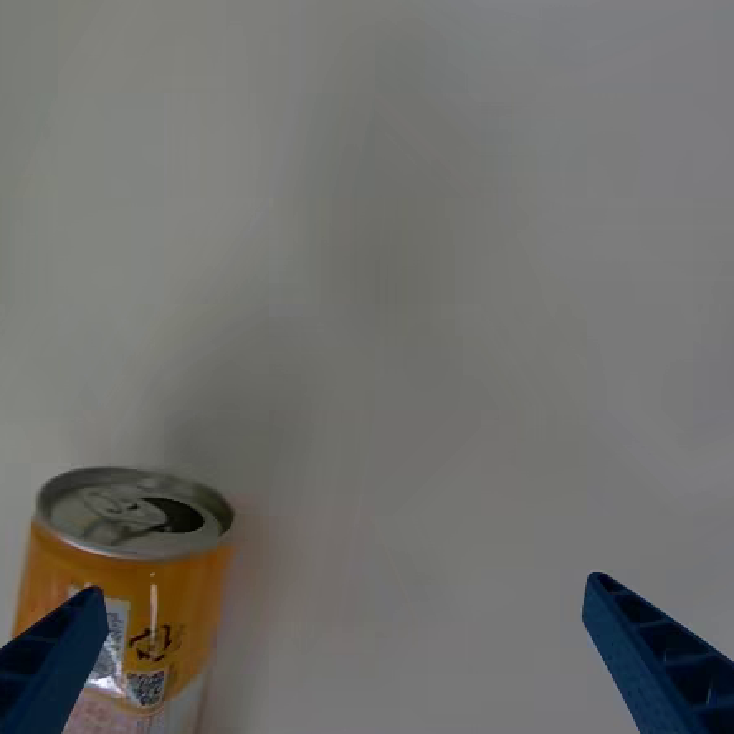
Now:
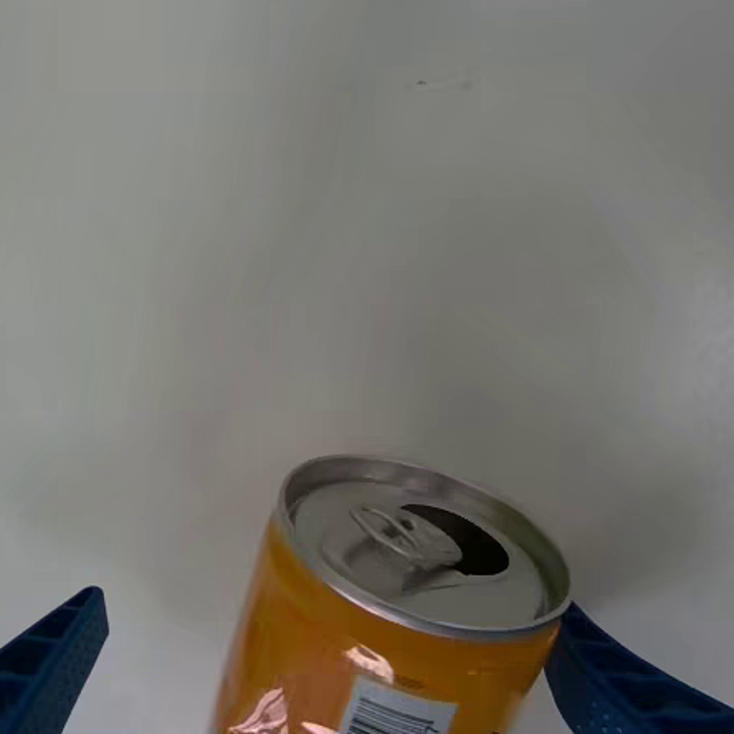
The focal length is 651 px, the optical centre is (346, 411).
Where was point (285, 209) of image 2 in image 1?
[240, 323]
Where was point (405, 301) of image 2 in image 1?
[316, 398]
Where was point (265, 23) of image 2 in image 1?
[241, 200]
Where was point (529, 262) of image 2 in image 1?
[401, 384]
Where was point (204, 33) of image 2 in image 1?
[199, 198]
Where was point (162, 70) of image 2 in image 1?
[168, 216]
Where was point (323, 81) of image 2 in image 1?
[275, 243]
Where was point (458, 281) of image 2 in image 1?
[353, 390]
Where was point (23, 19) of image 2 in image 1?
[76, 166]
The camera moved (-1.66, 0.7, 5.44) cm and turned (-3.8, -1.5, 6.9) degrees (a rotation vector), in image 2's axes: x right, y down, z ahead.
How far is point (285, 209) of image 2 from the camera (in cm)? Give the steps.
In image 1: (240, 323)
Lens distortion: small
Without the rotation = (240, 323) rotated by (3.8, 1.5, -6.9) degrees = (244, 292)
Shift in y = 292 − 209 = 83 px
Pixels from centre = 292 − 411 = -119 px
Depth = (focal length × move down − pixels from centre × move ahead) ÷ shift = (651 × 0.7 − (-119) × 5.44) ÷ 83 = (455.7 − (-647.36)) ÷ 83 = 1103.06 ÷ 83 = 13.3 cm
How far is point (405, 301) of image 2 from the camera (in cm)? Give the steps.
In image 1: (316, 398)
Lens distortion: small
Without the rotation = (316, 398) rotated by (3.8, 1.5, -6.9) degrees = (329, 358)
Shift in x = 329 − 405 = -76 px
Pixels from centre = 329 − 346 = -17 px
Depth = (focal length × move right − pixels from centre × move ahead) ÷ shift = (651 × (-1.66) − (-17) × 5.44) ÷ (-76) = (-1080.66 − (-92.48)) ÷ (-76) = -988.18 ÷ (-76) = 13.0 cm
